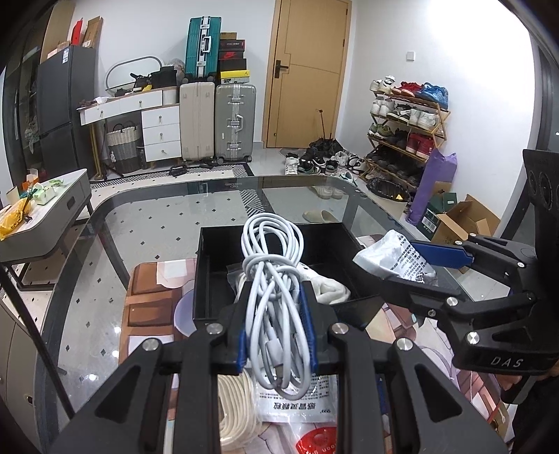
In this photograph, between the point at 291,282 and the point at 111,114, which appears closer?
the point at 291,282

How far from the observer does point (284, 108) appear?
211.8 cm

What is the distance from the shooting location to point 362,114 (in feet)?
6.481

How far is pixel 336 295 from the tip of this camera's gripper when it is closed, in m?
0.114

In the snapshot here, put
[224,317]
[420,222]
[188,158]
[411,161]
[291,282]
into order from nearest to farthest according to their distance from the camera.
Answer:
[224,317] → [291,282] → [420,222] → [411,161] → [188,158]

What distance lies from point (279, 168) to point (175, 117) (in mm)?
1032

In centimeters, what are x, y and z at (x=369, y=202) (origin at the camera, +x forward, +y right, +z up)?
(51.9, 23.7, 7.7)

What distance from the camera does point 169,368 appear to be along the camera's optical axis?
0.202 feet

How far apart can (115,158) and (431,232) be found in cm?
268.1

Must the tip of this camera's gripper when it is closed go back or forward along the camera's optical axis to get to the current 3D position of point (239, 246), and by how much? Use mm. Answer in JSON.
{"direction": "forward", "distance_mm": 120}

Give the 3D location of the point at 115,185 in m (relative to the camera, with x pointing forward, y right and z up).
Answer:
(1.401, -1.373, 0.393)

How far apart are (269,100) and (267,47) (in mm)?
637

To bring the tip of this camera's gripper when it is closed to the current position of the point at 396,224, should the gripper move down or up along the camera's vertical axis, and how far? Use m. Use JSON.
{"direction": "up", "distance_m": 0.054}

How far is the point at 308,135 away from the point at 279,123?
394mm

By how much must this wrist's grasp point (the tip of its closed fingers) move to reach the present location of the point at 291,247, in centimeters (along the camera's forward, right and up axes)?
(1.2, 0.9, 2.4)

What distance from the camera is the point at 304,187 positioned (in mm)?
595

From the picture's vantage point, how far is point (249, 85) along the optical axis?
1486 millimetres

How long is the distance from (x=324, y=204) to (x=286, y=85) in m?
2.072

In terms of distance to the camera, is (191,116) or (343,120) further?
(343,120)

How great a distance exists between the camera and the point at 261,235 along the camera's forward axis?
15.0cm

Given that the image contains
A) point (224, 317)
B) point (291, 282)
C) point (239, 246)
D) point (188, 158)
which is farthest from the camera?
point (188, 158)

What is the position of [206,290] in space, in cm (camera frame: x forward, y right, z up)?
(20.2, -7.2, -5.8)

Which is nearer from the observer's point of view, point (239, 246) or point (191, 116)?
point (239, 246)

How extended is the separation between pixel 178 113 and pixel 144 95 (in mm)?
358

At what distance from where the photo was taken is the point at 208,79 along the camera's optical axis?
138.9 cm

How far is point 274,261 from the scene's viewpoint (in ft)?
0.387

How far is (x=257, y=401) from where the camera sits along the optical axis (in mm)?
142
